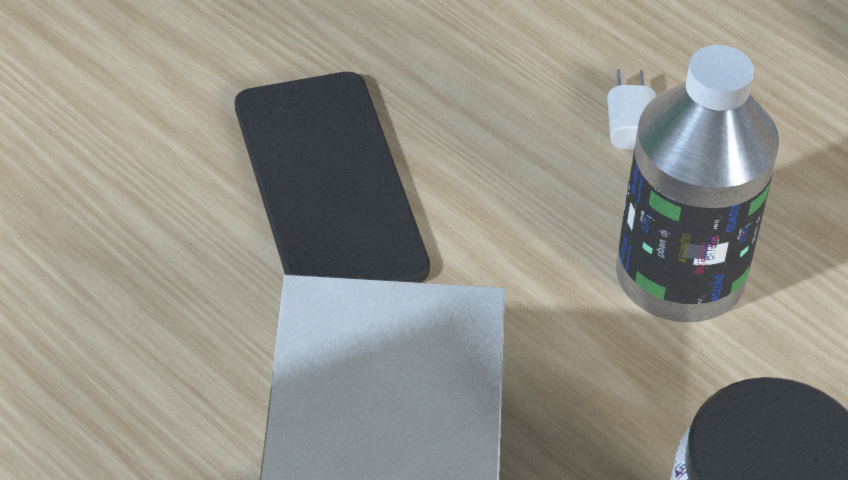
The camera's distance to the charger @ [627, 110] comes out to 1.136 m.
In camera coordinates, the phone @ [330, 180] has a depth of 1.111 m.
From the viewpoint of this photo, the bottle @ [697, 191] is 0.992 m away.
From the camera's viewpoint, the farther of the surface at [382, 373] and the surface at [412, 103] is the surface at [412, 103].
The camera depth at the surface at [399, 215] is 1.097 m.
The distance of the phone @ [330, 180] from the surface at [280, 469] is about 0.248 m.
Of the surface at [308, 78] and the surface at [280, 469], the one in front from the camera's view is the surface at [280, 469].
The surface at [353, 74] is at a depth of 1.161 m.
